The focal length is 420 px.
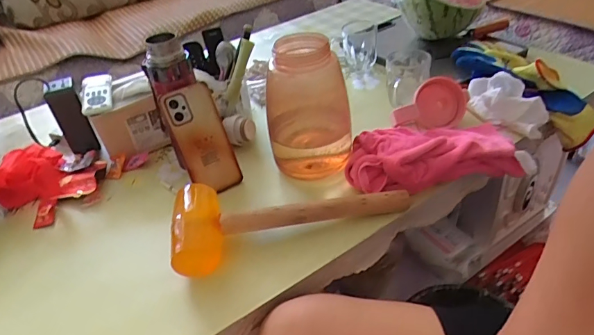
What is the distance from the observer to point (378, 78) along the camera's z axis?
0.922 m

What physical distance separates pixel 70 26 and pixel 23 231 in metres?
1.378

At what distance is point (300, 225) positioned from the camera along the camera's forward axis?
0.545 meters

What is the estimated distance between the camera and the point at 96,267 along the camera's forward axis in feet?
1.827

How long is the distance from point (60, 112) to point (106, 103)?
101 mm

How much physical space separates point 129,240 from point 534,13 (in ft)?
4.791

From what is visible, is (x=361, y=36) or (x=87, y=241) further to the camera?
(x=361, y=36)

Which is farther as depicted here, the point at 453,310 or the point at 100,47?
the point at 100,47

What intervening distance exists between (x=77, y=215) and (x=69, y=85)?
23.3 cm

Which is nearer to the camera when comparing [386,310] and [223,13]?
[386,310]

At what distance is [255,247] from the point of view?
539 millimetres

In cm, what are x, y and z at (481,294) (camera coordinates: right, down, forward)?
(31.6, 21.6, 71.5)

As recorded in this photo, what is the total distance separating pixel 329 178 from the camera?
0.634m

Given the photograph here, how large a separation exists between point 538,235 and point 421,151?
0.620 m

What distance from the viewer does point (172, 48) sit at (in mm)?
603

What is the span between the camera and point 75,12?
1.732 meters

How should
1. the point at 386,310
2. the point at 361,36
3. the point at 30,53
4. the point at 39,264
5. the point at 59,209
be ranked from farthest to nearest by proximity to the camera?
the point at 30,53 → the point at 361,36 → the point at 59,209 → the point at 39,264 → the point at 386,310

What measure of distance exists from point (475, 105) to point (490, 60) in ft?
0.417

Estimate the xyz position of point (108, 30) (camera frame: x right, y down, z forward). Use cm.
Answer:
(-74.0, -53.5, 164.3)

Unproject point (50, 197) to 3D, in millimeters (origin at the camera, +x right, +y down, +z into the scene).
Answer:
(-396, 48, 672)

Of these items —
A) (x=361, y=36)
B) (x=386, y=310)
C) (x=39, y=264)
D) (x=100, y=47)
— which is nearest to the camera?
(x=386, y=310)

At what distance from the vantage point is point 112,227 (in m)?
0.605

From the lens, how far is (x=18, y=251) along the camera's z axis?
61.5cm
